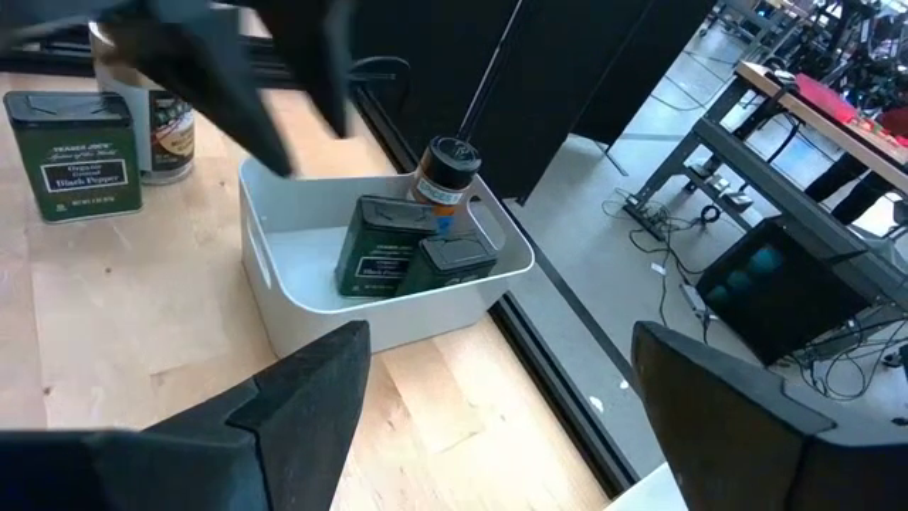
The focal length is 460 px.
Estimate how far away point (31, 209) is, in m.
0.310
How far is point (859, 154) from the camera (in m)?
1.821
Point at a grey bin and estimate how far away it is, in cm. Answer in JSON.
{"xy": [298, 212], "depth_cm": 36.9}
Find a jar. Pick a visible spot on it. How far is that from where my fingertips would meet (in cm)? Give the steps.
Where the fingertips would meet: pixel (502, 336), depth ≈ 10.9 cm
Jar: pixel (449, 163), depth ≈ 34.8 cm
Ahead = object depth - fingertip depth = 34.8 - 10.9 = 23.9 cm
Right of the fingertips ≈ -1.7 cm
Down from the fingertips ≈ -9.0 cm
Distance = √(ahead² + right² + down²) = √(23.9² + (-1.7)² + (-9.0)²) = 25.6 cm
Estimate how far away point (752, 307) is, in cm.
203.4
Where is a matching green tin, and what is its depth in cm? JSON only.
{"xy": [71, 125], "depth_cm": 27.3}
